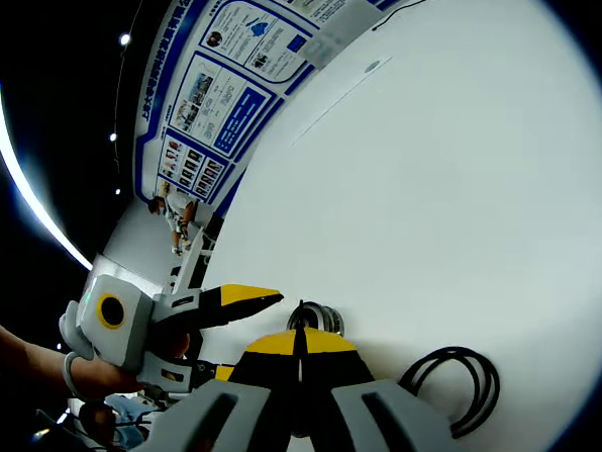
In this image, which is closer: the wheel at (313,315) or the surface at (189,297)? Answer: The wheel at (313,315)
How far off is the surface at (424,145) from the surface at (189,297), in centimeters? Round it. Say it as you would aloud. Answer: Twenty-three centimetres
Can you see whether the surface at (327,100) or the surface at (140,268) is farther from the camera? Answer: The surface at (140,268)
